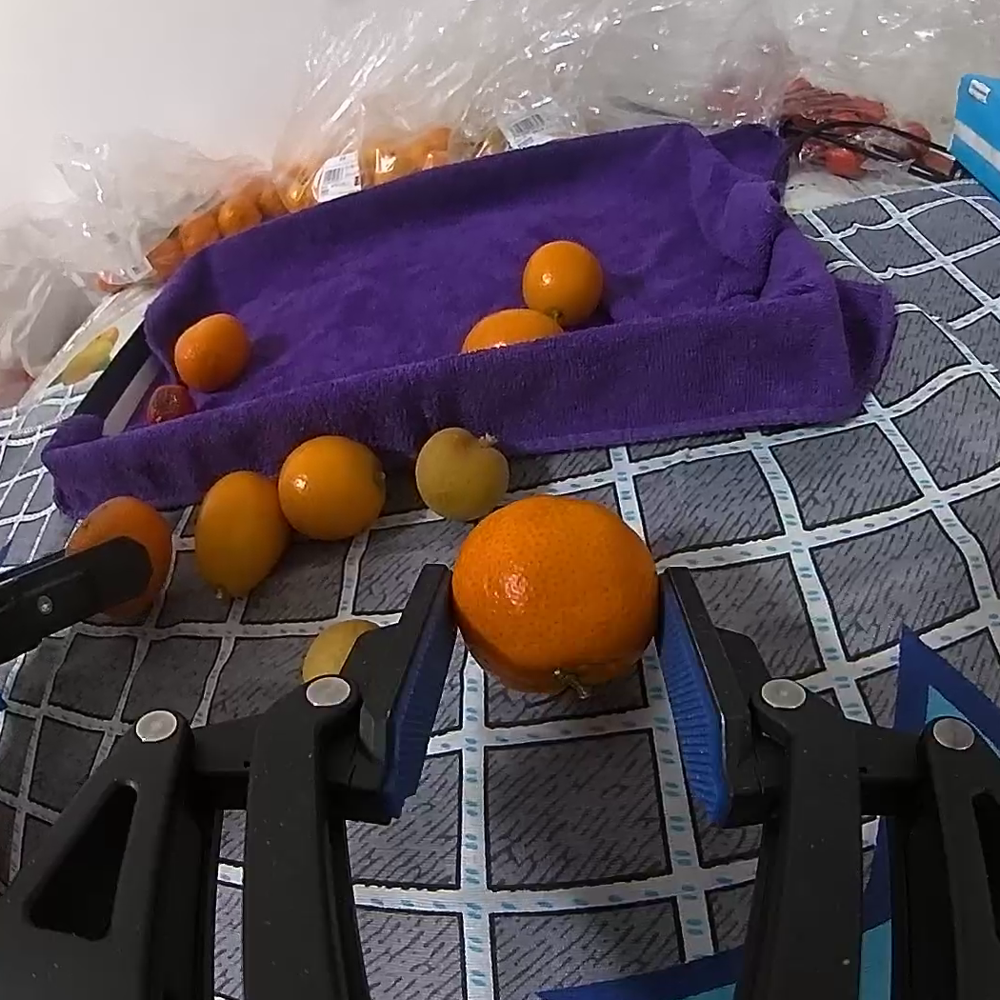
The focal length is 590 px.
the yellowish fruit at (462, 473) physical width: 3 cm
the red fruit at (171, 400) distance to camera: 22 cm
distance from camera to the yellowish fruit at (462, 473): 16 cm
